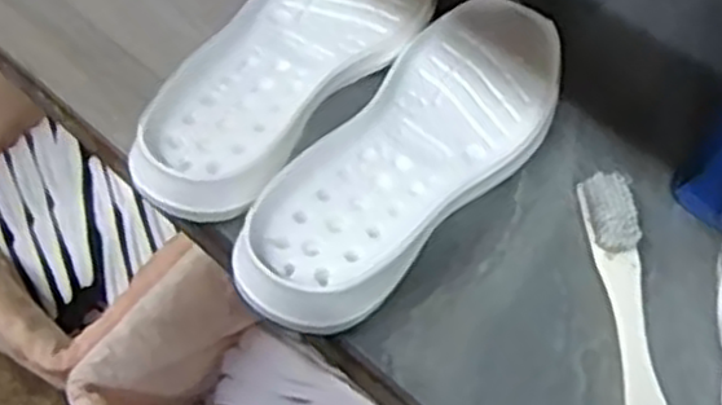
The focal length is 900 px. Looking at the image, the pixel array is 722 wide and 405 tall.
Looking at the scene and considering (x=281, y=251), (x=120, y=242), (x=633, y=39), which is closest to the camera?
(x=281, y=251)

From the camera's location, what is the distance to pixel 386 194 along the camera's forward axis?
54.5 centimetres

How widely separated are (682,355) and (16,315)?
0.735 m

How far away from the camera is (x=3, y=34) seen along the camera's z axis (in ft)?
2.073

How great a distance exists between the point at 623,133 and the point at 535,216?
9.8 cm

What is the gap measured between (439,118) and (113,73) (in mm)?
229

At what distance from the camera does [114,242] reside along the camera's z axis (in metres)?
1.218

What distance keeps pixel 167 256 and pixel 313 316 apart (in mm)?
541

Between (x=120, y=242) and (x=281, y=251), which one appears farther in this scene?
(x=120, y=242)

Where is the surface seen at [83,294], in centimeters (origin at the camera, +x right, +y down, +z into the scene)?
(-37.1, 12.0, 120.7)

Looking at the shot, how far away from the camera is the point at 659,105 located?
62.3 centimetres

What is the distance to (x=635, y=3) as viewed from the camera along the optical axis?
2.541 feet

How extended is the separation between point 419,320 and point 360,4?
9.80 inches

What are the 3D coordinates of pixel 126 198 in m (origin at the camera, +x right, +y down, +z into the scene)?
(-0.315, -0.007, 1.201)

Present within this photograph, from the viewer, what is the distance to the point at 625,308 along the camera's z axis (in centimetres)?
54.3

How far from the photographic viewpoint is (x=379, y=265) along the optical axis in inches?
19.83

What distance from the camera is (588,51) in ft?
2.157

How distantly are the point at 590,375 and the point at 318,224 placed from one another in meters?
0.174

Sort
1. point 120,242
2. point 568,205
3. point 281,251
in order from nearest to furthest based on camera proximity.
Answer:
point 281,251 < point 568,205 < point 120,242

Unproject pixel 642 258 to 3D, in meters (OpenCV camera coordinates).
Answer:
(0.171, 0.032, 0.568)

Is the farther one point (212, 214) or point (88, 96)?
point (88, 96)

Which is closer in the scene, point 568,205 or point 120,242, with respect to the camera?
point 568,205

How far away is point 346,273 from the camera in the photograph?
0.508 m
